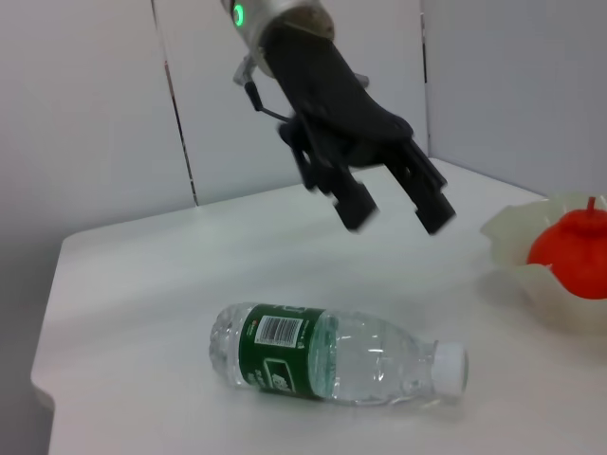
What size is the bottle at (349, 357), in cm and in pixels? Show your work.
Actual span ≈ 18.4 cm
Opposite edges: (210, 345), (467, 368)
Span in pixels = √((467 - 210)² + (368 - 345)²) = 258 px
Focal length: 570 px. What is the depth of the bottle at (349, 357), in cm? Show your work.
Depth = focal length · actual span / span in pixels = 570 · 18.4 / 258 = 40.7 cm
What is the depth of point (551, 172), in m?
0.722
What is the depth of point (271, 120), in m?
0.914
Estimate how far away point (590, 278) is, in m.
0.450
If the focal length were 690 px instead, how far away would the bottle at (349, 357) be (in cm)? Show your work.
Depth = focal length · actual span / span in pixels = 690 · 18.4 / 258 = 49.2 cm
